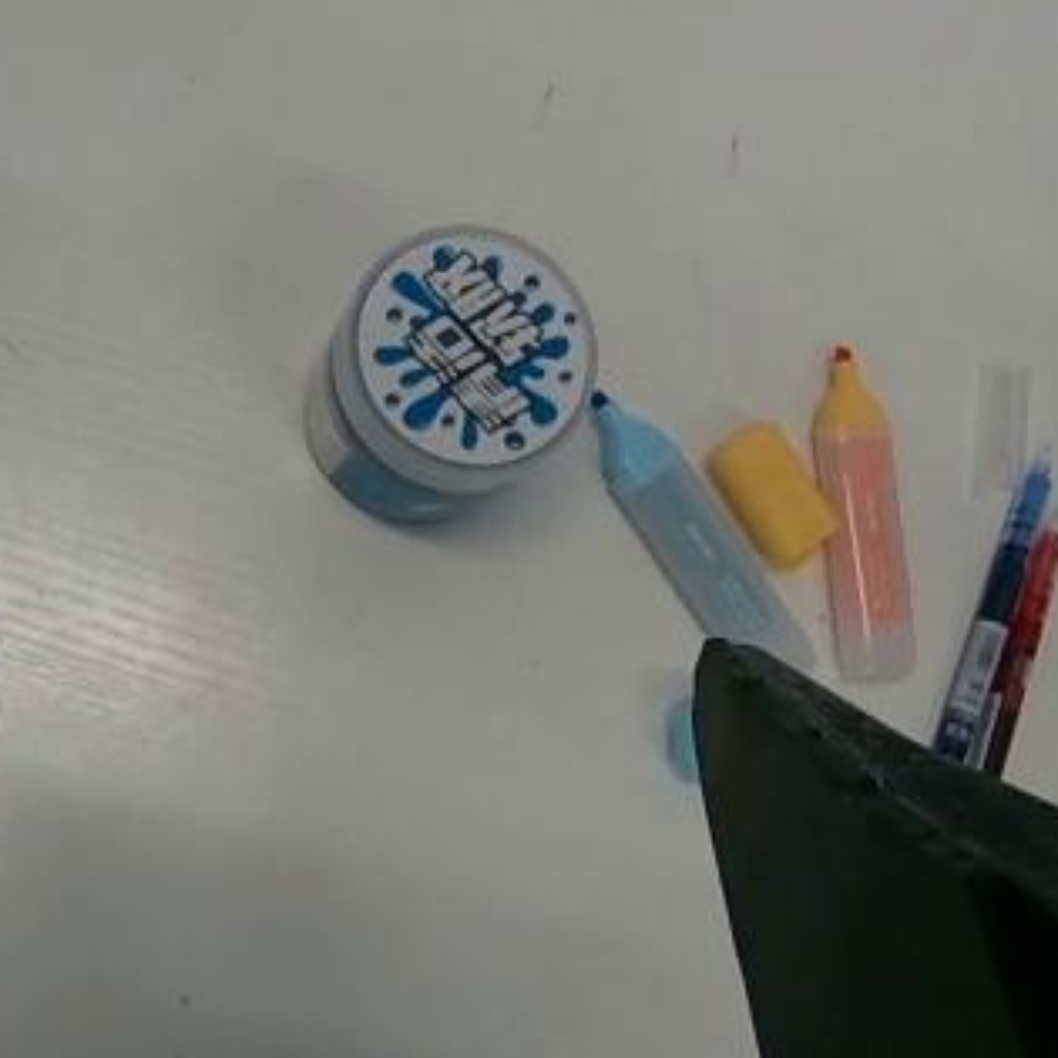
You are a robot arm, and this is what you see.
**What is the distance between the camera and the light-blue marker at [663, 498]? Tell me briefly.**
Somewhere near 38.6 centimetres.

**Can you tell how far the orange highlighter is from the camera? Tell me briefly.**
Depth: 40.0 centimetres.

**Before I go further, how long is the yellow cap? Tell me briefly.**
Roughly 4.1 centimetres.

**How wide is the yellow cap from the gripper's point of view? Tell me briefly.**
The yellow cap: about 2.4 centimetres.

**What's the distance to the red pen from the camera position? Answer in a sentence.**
It's about 41.2 centimetres away.

